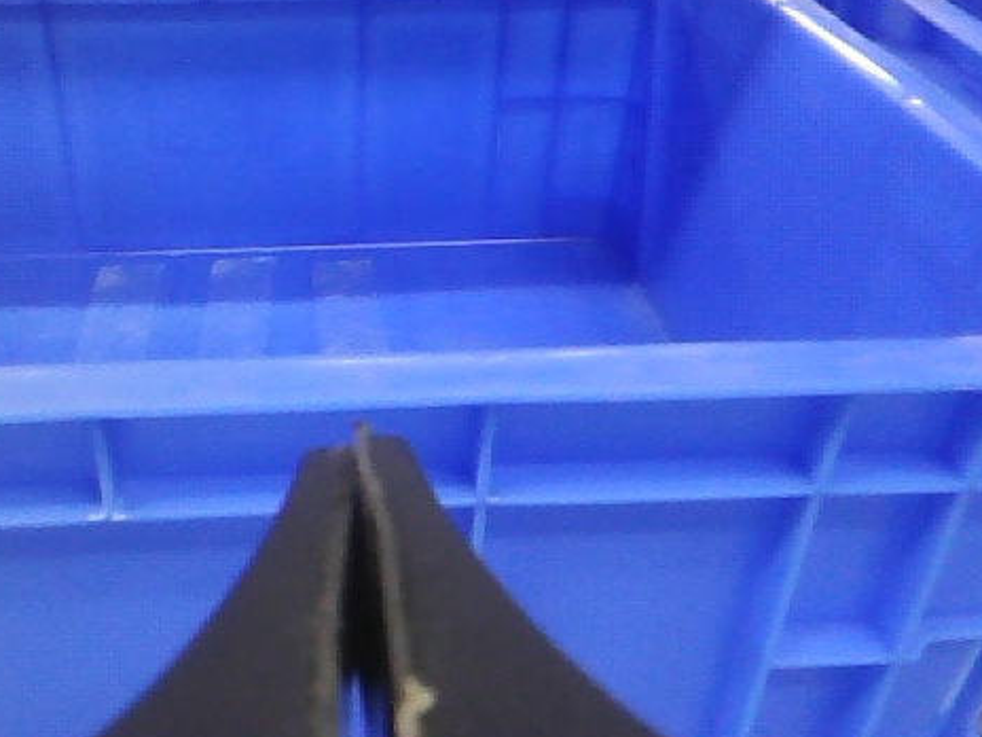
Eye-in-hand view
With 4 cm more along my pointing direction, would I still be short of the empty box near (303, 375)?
yes
